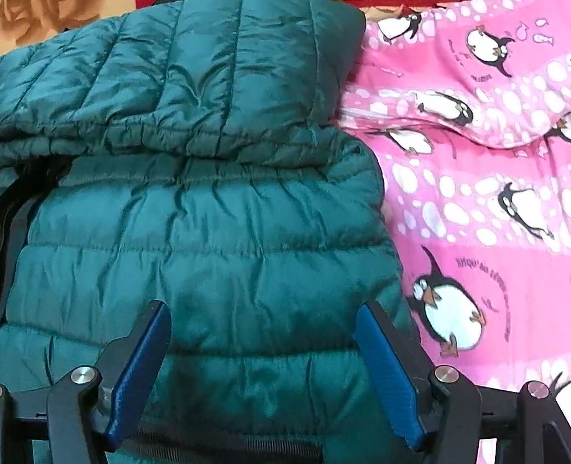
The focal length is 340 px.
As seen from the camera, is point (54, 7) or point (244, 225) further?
point (54, 7)

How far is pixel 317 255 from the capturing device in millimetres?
145

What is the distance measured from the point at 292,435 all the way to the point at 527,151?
0.28m

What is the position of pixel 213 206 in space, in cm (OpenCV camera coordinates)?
(-3.6, -1.3, 16.4)

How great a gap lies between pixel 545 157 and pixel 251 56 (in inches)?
9.74

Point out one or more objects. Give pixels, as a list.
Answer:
- thick band (168, 90)
- pink blanket (556, 243)

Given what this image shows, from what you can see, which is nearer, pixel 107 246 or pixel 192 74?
pixel 107 246

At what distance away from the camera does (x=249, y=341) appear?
12.3 centimetres

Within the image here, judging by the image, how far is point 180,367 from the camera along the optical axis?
0.389 ft

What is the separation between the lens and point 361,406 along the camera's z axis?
0.11 metres

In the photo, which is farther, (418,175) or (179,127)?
(418,175)

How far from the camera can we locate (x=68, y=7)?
0.931 ft

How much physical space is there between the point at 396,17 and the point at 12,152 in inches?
14.80

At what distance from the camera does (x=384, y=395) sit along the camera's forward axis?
0.285ft

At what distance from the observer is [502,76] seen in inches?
9.32

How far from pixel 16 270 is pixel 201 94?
5.77 inches

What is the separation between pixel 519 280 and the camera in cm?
16.4

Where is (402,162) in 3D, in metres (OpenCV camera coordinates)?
(0.082, -0.047, 0.220)
